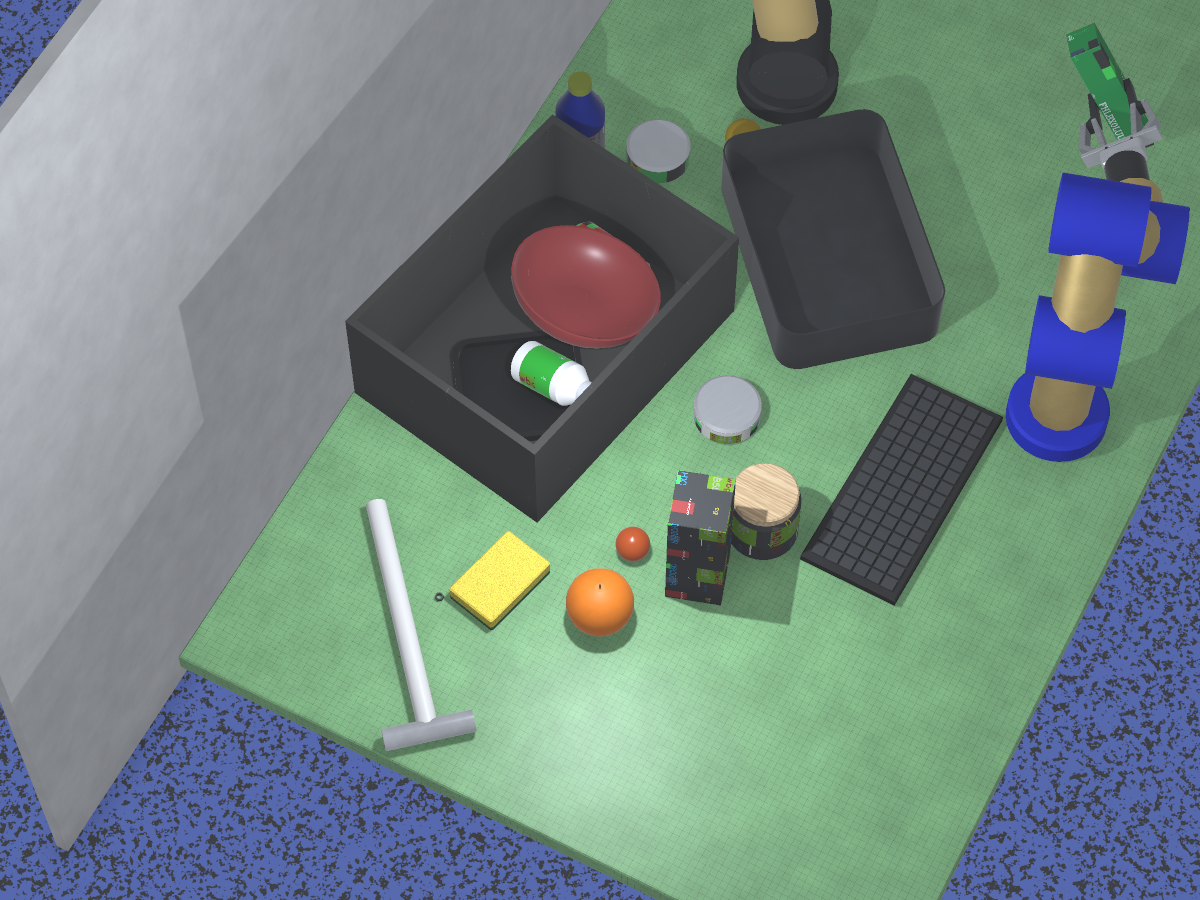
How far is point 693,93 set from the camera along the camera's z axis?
4172 millimetres

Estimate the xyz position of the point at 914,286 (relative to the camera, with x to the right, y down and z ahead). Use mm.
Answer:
(407, -212, 4014)

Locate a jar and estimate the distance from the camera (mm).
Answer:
(765,511), 3738 mm

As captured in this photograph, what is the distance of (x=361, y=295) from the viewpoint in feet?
15.77

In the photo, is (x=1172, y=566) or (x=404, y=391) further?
(x=1172, y=566)

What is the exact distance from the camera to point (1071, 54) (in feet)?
12.93

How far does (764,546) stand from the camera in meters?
3.78

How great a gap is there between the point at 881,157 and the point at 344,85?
789 millimetres

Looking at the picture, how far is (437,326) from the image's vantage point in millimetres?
3983

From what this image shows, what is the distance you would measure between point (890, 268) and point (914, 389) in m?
0.19

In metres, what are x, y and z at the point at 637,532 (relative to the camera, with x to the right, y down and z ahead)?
(0.046, 0.101, 3.789)

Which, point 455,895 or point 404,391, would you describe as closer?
point 404,391

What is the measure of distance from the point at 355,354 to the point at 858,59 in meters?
0.85

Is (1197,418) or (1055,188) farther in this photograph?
(1197,418)

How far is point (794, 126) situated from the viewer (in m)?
4.05

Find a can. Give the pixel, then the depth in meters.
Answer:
(659, 150), 4.082 meters

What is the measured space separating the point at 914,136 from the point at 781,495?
643 mm

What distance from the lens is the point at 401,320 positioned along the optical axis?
390.2 cm

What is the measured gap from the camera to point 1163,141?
13.557 feet
